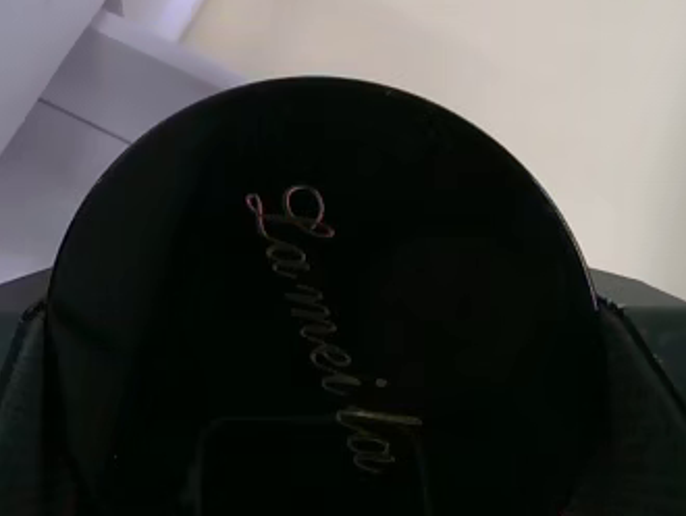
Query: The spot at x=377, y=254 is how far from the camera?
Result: approx. 7.6 centimetres
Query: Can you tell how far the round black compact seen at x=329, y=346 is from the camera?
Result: approx. 7.6 centimetres
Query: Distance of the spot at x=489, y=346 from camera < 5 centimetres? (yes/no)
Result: no
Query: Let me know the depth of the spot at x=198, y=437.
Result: approx. 7.4 centimetres
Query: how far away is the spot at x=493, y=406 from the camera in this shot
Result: approx. 7.8 centimetres
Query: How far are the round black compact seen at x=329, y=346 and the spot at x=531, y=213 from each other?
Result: approx. 2.2 centimetres
